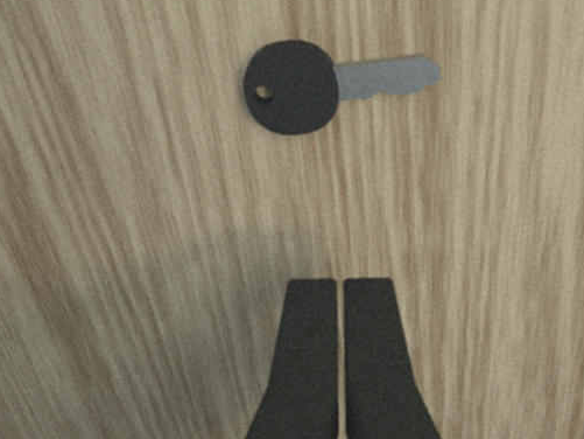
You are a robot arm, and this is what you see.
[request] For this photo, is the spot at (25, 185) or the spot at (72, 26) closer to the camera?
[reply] The spot at (72, 26)
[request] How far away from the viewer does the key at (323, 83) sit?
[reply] 13.3 centimeters
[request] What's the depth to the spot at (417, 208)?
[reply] 15.2 centimeters
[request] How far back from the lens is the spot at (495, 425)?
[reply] 19.2 centimeters
